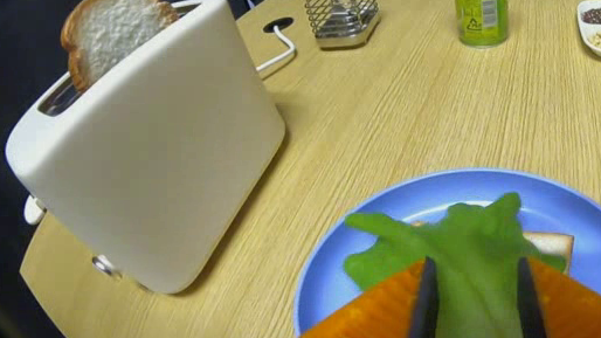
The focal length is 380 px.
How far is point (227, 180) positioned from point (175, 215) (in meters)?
0.059

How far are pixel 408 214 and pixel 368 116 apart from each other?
0.152m

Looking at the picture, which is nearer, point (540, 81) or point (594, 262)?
point (594, 262)

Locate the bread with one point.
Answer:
(551, 245)

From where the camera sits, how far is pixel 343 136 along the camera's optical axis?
357 mm

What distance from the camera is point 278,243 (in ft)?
0.962

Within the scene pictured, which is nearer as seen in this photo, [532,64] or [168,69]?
[168,69]

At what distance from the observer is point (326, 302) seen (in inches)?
8.50

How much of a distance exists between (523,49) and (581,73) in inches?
3.32

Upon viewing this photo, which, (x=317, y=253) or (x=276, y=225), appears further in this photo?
(x=276, y=225)

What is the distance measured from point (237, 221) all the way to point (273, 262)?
0.200 feet

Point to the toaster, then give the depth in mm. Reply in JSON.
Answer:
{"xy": [157, 153], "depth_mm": 248}

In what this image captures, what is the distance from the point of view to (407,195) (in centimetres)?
24.2

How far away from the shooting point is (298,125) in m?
0.394

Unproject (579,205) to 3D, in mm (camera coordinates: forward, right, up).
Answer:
(182, 159, -31)

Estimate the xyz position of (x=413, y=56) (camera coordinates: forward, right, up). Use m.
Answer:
(0.420, 0.129, 0.152)

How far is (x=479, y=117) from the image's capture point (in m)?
0.309

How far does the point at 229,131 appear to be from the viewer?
30.1 centimetres

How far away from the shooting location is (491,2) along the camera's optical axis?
33.6 centimetres
